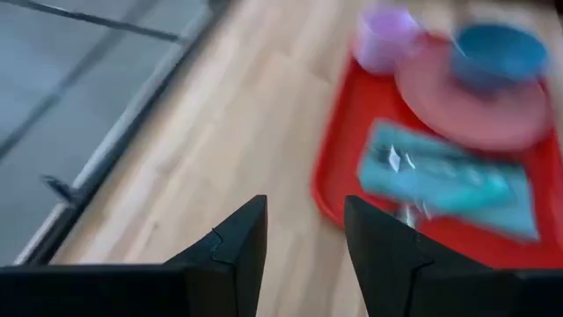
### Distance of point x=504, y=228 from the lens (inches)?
The camera is 15.2in from point x=504, y=228.

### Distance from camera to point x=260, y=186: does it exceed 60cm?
Nope

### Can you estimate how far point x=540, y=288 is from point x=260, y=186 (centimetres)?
Straight line: 40.2cm.

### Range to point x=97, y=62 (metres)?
Roughly 1.859m.

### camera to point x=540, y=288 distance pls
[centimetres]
I'd say 3.5cm.

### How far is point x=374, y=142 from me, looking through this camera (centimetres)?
The camera is 45.7cm from point x=374, y=142.

